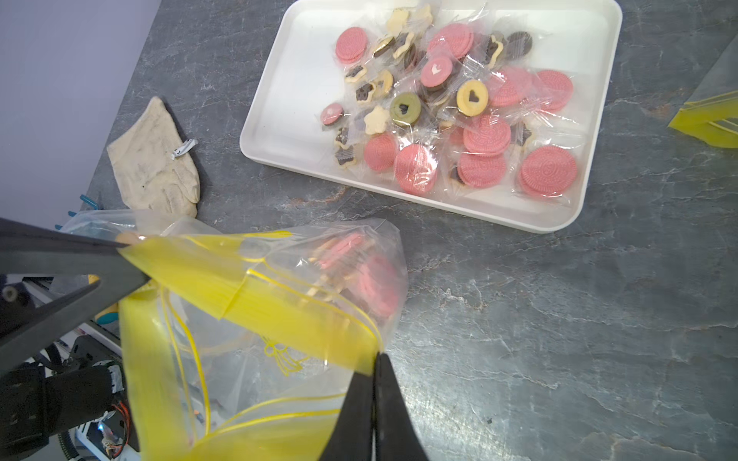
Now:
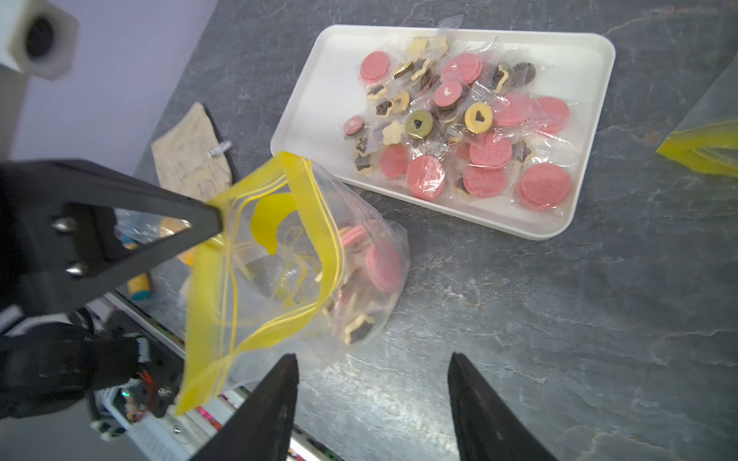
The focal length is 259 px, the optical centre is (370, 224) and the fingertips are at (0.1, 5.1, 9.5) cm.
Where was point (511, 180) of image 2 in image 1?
[510, 167]
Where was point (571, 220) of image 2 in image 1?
[580, 210]
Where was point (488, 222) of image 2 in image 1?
[487, 216]
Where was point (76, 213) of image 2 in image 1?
out of view
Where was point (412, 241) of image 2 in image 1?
[404, 240]
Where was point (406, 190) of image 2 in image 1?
[394, 185]
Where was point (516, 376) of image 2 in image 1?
[525, 383]
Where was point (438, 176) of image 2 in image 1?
[429, 167]
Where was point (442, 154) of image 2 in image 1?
[433, 142]
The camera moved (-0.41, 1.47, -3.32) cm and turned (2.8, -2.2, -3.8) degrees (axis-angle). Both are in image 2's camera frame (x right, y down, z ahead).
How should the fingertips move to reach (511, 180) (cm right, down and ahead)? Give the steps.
Same point in image 1: (510, 167)
Lens distortion: small
Without the rotation = (510, 167) rotated by (-2.8, 2.2, 3.8) degrees = (525, 189)
Disparity in x = 525 − 511 = 14 px
Pixels from centre = 525 − 370 = 155 px
Depth = (focal length × move right − pixels from centre × move ahead) ÷ disparity = (259 × (-0.41) − 155 × (-3.32)) ÷ 14 = (-106.19 − (-514.6)) ÷ 14 = 408.41 ÷ 14 = 29.2 cm
Right of the camera ≈ 15.9 cm
Down from the camera ≈ -4.6 cm
Offset = (right, down, depth) − fingertips = (15.9, -4.6, 29.2) − (0.1, 5.1, 9.5) = (15.8, -9.7, 19.7) cm
Between the fingers? no
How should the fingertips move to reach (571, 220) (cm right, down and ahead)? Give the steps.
Same point in image 1: (580, 210)
Lens distortion: small
Without the rotation = (580, 210) rotated by (-2.8, 2.2, 3.8) degrees = (597, 237)
Disparity in x = 597 − 571 = 26 px
Pixels from centre = 597 − 370 = 227 px
Depth = (focal length × move right − pixels from centre × move ahead) ÷ disparity = (259 × (-0.41) − 227 × (-3.32)) ÷ 26 = (-106.19 − (-753.64)) ÷ 26 = 647.45 ÷ 26 = 24.9 cm
Right of the camera = (x − centre x) × depth ÷ focal length = (571 − 370) × 24.9 ÷ 259 = 19.3 cm
Down from the camera = (y − centre y) × depth ÷ focal length = (220 − 224) × 24.9 ÷ 259 = -0.4 cm
Offset = (right, down, depth) − fingertips = (19.3, -0.4, 24.9) − (0.1, 5.1, 9.5) = (19.2, -5.5, 15.4) cm
Between the fingers? no
